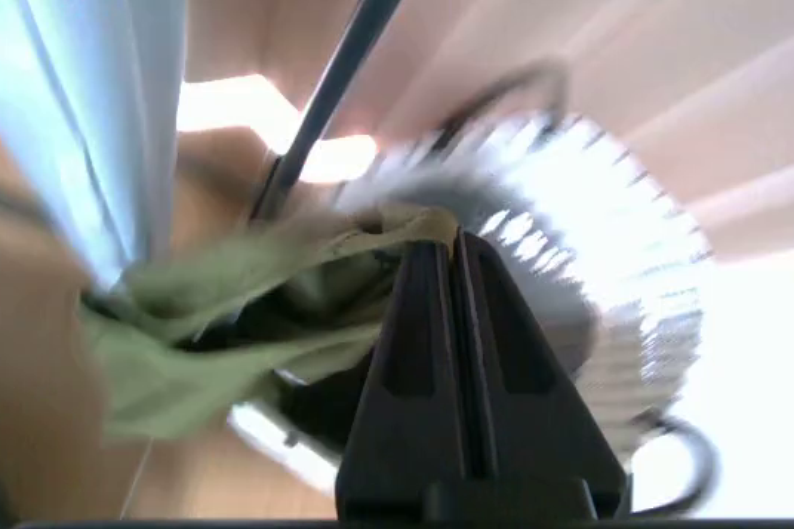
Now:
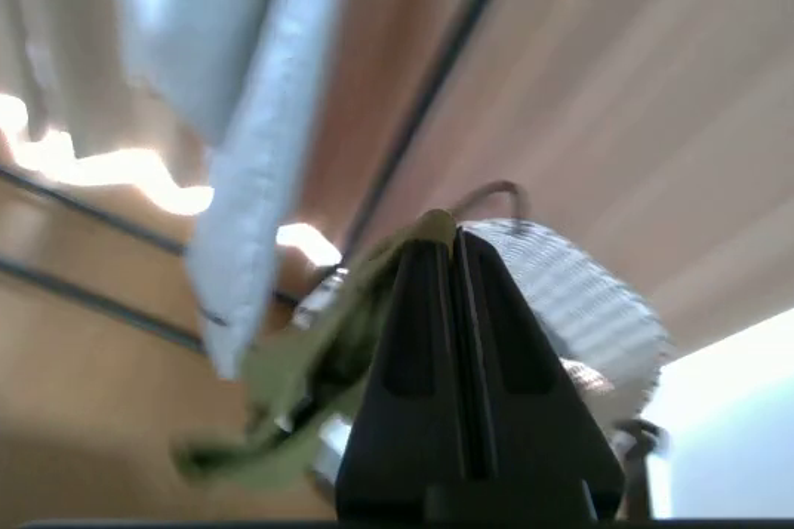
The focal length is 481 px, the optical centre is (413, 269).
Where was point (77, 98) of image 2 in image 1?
out of view
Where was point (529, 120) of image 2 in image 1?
out of view
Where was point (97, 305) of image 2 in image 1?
out of view
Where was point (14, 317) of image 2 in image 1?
out of view
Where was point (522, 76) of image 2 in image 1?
out of view
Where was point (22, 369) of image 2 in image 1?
out of view
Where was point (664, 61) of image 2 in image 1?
out of view
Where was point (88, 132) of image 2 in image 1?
out of view
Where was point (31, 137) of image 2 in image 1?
out of view
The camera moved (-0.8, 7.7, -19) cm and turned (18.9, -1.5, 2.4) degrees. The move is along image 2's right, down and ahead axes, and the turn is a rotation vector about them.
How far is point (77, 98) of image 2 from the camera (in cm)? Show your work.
Match in image 1: out of view, so can't triangulate
Depth by eye ≈ 82.3 cm
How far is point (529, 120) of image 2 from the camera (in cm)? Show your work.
Match in image 1: out of view, so can't triangulate
Depth by eye ≈ 69.2 cm
